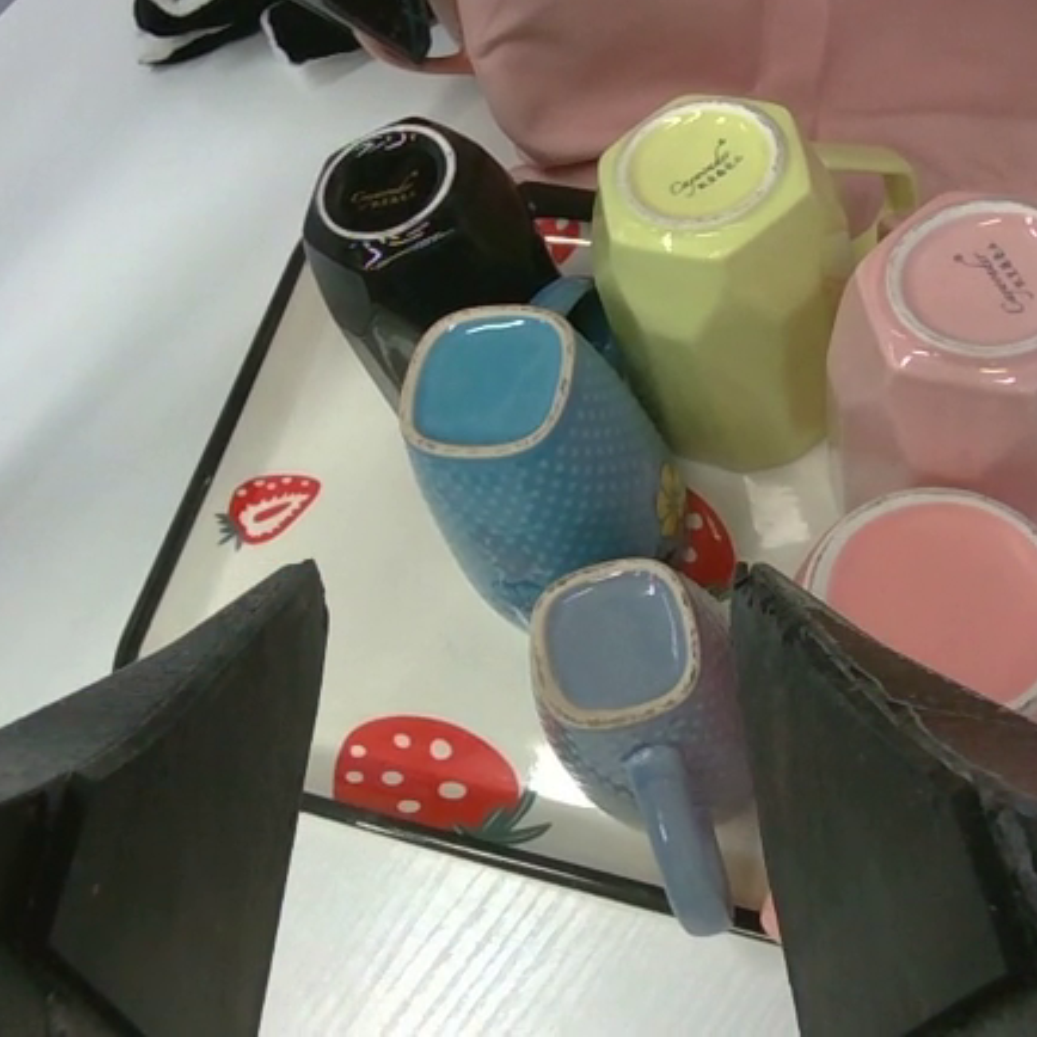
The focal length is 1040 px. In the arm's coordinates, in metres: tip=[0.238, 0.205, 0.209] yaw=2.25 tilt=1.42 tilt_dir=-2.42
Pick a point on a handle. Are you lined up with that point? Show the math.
Handle: at (677, 820)
Spot straight below the gripper: (675, 784)
Error right in the image: about -0.001 m
Error up in the image: about -0.008 m
Image right, in the arm's axes = (cos(yaw), sin(yaw)) = (cos(2.25), sin(2.25)) = (-0.628, 0.778)
Image up, in the arm's axes = (-sin(yaw), cos(yaw)) = (-0.778, -0.628)
Move = error right * image right + error up * image up = -0.001 * (-0.628, 0.778) + (-0.008) * (-0.778, -0.628) = (0.007, 0.004) m
Target = tip + move = (0.238, 0.205) + (0.007, 0.004) = (0.245, 0.209) m
Length of the move = sqrt(0.007^2 + 0.004^2) = 0.008 m
Lined up (within 0.02 m)? 0.008 < 0.02, so yes
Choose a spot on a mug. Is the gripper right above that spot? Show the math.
Mug: at (634, 672)
Spot straight below the gripper: (675, 784)
Error right in the image: about -0.006 m
Error up in the image: about 0.023 m
Image right, in the arm's axes = (cos(yaw), sin(yaw)) = (cos(2.25), sin(2.25)) = (-0.628, 0.778)
Image up, in the arm's axes = (-sin(yaw), cos(yaw)) = (-0.778, -0.628)
Move = error right * image right + error up * image up = -0.006 * (-0.628, 0.778) + 0.023 * (-0.778, -0.628) = (-0.014, -0.019) m
Target = tip + move = (0.238, 0.205) + (-0.014, -0.019) = (0.224, 0.186) m
Length of the move = sqrt((-0.014)^2 + (-0.019)^2) = 0.024 m
Lined up (within 0.02 m)? 0.024 >= 0.02, so no
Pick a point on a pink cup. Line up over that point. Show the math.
Pink cup: at (985, 321)
Spot straight below the gripper: (675, 784)
Error right in the image: about 0.088 m
Error up in the image: about 0.092 m
Image right, in the arm's axes = (cos(yaw), sin(yaw)) = (cos(2.25), sin(2.25)) = (-0.628, 0.778)
Image up, in the arm's axes = (-sin(yaw), cos(yaw)) = (-0.778, -0.628)
Move = error right * image right + error up * image up = 0.088 * (-0.628, 0.778) + 0.092 * (-0.778, -0.628) = (-0.127, 0.011) m
Target = tip + move = (0.238, 0.205) + (-0.127, 0.011) = (0.111, 0.216) m
Length of the move = sqrt((-0.127)^2 + 0.011^2) = 0.127 m
Lined up before moving (within 0.02 m)? 0.127 >= 0.02, so no
